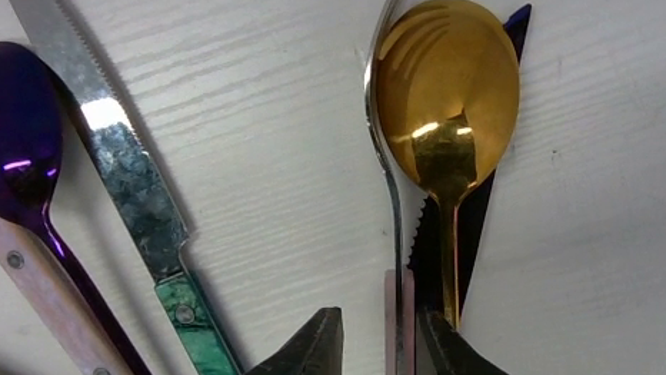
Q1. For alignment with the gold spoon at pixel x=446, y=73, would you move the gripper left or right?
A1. Pretty sure it's right.

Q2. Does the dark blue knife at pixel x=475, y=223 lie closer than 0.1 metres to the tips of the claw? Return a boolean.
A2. true

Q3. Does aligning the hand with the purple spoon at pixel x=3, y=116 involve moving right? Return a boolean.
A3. false

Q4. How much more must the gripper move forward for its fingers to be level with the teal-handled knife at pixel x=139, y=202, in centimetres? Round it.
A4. It's 4 centimetres.

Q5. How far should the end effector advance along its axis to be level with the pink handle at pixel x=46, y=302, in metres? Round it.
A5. Roughly 0.02 metres ahead of the tips.

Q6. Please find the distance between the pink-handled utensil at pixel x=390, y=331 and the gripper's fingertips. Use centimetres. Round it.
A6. Close to 3 centimetres.

